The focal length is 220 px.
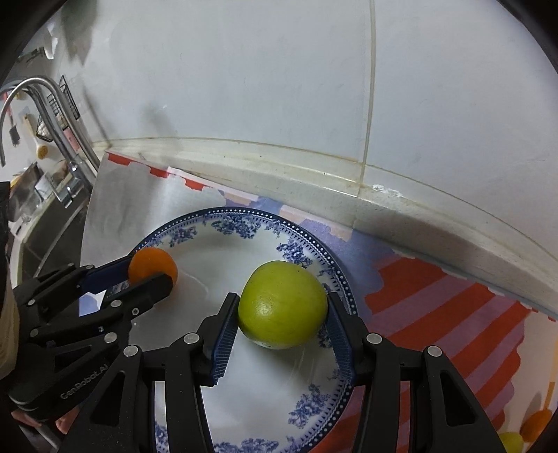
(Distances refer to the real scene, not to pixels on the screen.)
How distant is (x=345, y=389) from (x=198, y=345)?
87 millimetres

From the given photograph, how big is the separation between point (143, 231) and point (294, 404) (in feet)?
0.70

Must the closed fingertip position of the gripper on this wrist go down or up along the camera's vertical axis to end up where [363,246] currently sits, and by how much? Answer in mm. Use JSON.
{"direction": "up", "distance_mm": 31}

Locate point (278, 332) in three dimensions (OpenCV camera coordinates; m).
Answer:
(-0.002, 0.041, 0.088)

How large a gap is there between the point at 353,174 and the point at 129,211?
21.9cm

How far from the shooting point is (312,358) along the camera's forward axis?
0.380ft

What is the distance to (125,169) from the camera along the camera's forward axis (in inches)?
6.51

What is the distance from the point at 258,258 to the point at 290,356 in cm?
7.8

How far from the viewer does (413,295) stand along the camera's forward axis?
0.13 metres

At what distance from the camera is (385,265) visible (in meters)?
0.15

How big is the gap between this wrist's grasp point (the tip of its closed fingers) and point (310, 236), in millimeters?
55

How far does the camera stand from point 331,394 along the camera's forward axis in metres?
0.10

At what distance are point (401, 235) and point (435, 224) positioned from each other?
28mm

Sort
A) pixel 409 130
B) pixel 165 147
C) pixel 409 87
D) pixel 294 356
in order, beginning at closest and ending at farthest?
1. pixel 409 87
2. pixel 409 130
3. pixel 294 356
4. pixel 165 147

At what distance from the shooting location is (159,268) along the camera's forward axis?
0.453 feet

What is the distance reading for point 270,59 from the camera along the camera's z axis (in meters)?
0.10

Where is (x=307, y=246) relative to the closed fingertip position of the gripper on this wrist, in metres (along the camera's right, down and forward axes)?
(0.017, -0.032, 0.030)

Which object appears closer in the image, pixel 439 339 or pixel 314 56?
pixel 314 56

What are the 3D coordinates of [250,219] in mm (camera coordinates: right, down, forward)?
(-27, -18, 182)

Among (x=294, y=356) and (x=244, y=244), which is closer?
(x=294, y=356)

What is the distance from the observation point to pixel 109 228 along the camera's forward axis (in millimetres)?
173

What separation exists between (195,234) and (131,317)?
3.94 inches

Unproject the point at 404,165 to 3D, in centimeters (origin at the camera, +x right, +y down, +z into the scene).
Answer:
(7.9, -4.8, 11.7)

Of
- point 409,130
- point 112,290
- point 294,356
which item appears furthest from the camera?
point 112,290

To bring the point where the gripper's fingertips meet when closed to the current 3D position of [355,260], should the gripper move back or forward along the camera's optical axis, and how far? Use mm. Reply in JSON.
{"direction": "forward", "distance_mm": 23}

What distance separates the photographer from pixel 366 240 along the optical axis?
157 millimetres
